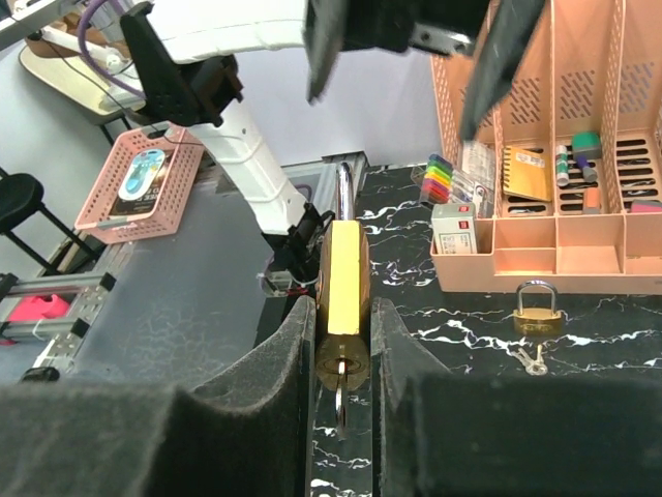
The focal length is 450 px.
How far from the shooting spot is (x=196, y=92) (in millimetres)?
479

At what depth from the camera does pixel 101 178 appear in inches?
42.15

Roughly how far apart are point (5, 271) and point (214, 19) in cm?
230.1

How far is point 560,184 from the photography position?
2.277 ft

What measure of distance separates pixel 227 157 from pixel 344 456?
40.0 cm

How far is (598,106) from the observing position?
27.06 inches

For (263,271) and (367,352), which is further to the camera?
(263,271)

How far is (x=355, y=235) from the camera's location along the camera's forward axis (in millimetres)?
143

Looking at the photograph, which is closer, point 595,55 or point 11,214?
point 595,55

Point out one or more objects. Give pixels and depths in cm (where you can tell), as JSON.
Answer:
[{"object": "key", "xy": [339, 402]}, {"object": "brass padlock", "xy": [343, 271], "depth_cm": 13.3}]

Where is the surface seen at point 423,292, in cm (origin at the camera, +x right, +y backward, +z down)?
(14.2, -67.4, 6.7)

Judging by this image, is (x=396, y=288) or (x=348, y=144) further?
(x=348, y=144)

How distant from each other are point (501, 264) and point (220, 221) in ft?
1.970

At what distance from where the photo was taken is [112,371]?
80.6cm

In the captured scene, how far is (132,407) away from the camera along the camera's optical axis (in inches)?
1.33

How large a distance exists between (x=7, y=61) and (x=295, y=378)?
9.406 feet

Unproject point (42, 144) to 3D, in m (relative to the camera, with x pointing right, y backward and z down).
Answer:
(-1.465, -2.424, -0.531)

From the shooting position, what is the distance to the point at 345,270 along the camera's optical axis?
5.24 inches
